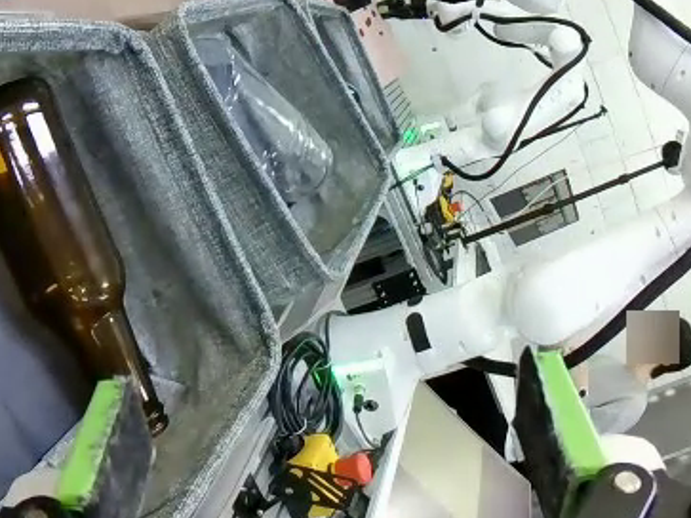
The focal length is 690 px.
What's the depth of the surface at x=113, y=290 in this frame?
0.33 m

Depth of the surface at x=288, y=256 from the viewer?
0.45 m

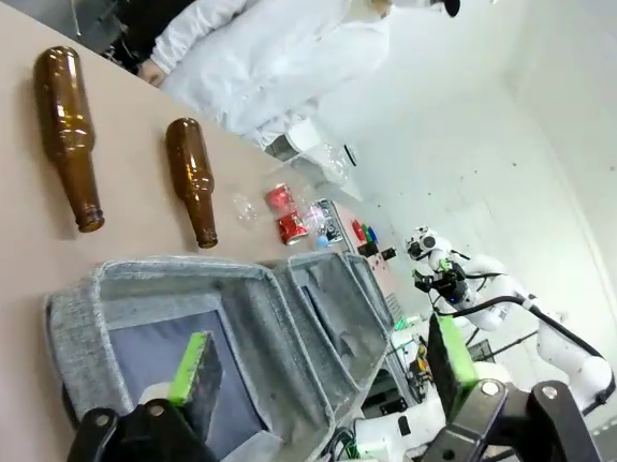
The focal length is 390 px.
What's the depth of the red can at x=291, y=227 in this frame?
0.79 m

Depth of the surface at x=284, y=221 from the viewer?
0.79 m

